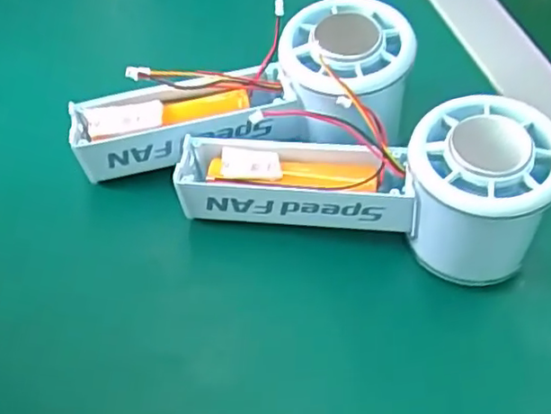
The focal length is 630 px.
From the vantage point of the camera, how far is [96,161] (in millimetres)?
279

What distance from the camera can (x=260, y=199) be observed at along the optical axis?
0.259 metres

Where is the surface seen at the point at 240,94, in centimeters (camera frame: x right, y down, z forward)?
(-1.6, -5.0, 28.2)

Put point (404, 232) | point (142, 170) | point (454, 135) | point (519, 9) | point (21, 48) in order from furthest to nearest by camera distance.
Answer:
point (519, 9) → point (21, 48) → point (142, 170) → point (404, 232) → point (454, 135)

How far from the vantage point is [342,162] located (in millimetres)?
262

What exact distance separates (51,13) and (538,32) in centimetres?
47.6

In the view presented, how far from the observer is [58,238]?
306 mm

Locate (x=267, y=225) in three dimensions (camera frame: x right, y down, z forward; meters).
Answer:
(-0.003, 0.008, 0.276)

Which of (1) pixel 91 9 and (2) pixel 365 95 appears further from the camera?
(1) pixel 91 9

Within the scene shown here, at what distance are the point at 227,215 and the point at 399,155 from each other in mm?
77

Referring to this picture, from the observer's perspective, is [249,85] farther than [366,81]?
Yes

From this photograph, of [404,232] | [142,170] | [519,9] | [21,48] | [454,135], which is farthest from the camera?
[519,9]

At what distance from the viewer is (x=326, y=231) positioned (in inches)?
10.69

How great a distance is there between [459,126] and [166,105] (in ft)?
0.418

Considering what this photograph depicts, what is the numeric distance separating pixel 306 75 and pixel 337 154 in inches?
1.37

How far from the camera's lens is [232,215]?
273 millimetres

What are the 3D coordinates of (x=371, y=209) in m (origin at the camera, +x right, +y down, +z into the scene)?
(0.039, 0.001, 0.253)

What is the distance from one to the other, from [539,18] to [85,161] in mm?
510

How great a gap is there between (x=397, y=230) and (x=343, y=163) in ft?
0.119

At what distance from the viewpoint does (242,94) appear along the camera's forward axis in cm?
28.2

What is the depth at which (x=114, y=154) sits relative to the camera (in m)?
0.277

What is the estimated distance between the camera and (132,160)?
0.283 metres

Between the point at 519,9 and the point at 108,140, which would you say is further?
the point at 519,9
